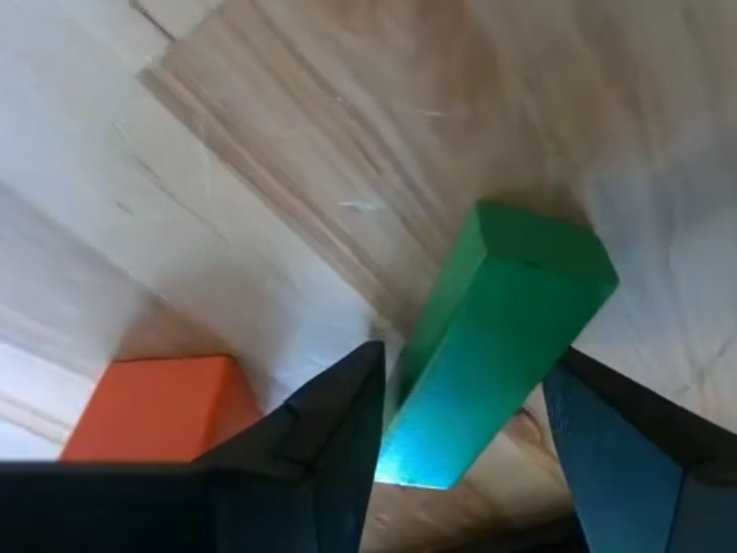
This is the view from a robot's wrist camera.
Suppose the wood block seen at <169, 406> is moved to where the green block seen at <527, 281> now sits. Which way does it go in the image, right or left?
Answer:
Right
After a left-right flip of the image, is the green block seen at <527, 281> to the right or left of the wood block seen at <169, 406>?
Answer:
Left
